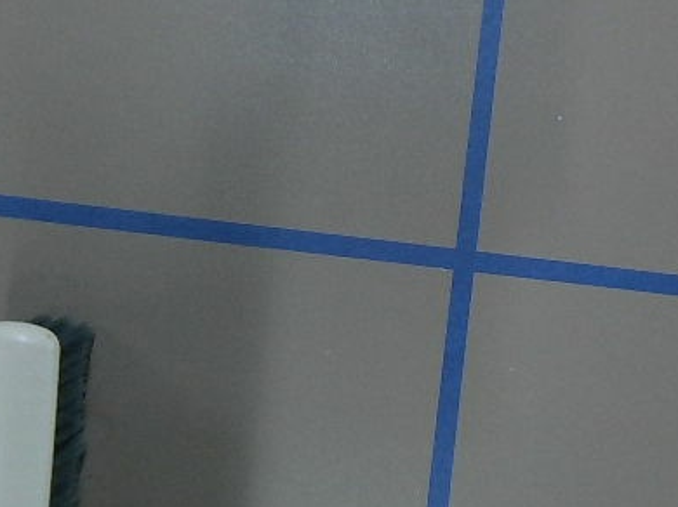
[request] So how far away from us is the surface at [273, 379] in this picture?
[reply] Roughly 14.4 in from the viewpoint.
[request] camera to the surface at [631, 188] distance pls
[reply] It's roughly 14.8 in from the lens.
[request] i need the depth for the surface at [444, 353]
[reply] 14.5 in or so.
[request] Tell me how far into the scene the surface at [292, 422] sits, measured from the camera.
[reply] The surface at [292, 422] sits about 14.4 in away.
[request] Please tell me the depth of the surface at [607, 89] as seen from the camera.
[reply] Around 14.9 in.
